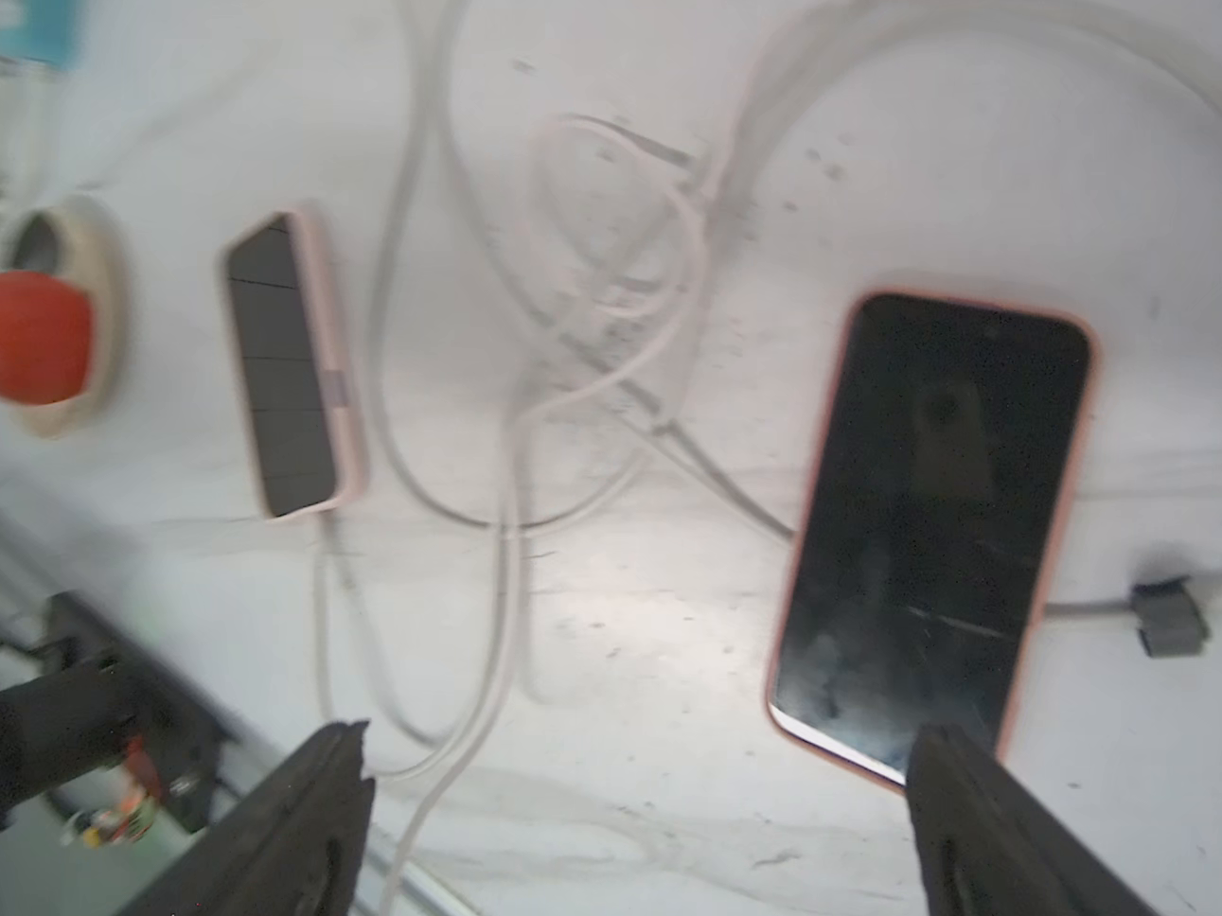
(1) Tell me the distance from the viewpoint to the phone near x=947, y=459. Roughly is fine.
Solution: That's 21 cm.
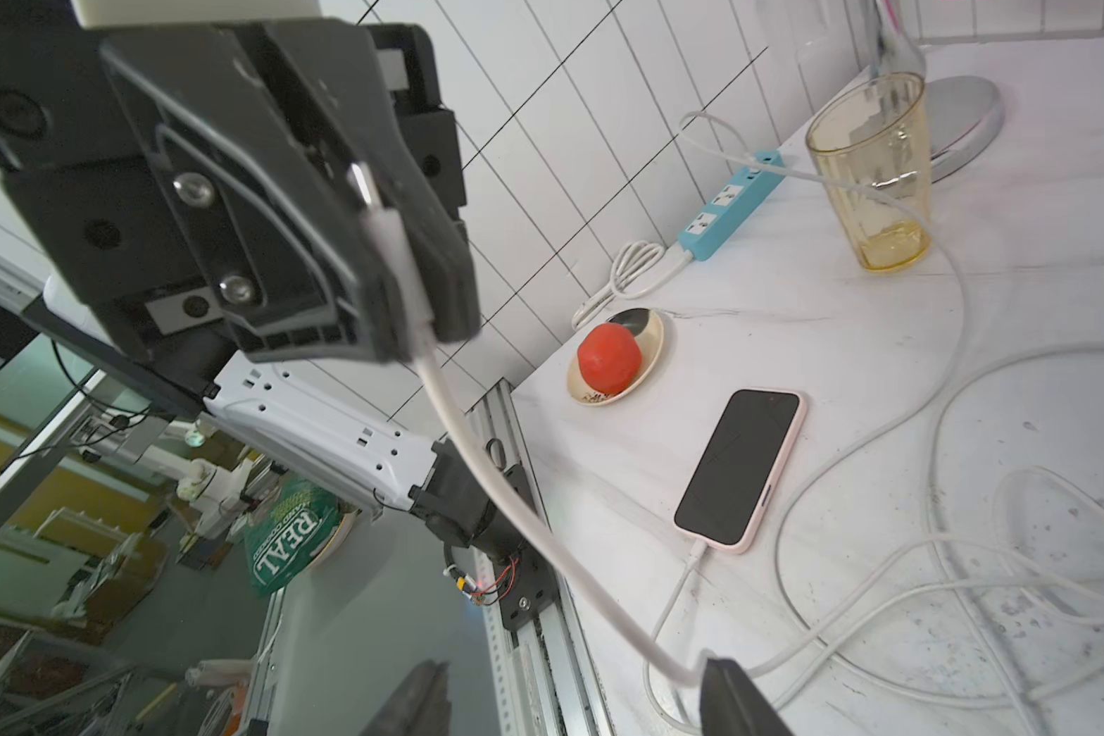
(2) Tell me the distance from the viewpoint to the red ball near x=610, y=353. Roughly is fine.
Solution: That's 57 cm.
